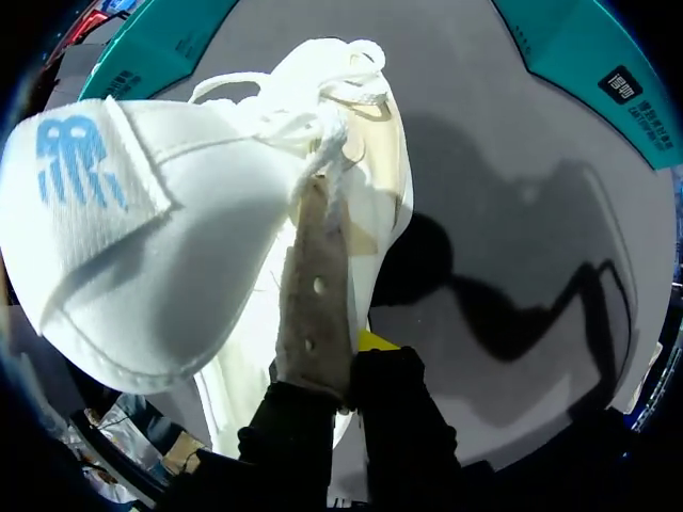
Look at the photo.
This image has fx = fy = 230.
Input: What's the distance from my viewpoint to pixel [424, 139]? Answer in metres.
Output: Estimated at 0.148 metres.
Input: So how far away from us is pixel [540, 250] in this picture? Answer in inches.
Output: 5.3 inches or so.
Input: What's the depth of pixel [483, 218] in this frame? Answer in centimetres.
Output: About 14.3 centimetres from the camera.
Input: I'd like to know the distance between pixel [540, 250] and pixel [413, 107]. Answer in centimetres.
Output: It's about 15.5 centimetres.
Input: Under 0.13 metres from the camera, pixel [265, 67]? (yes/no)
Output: No.
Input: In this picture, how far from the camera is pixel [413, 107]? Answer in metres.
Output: Maybe 0.148 metres.
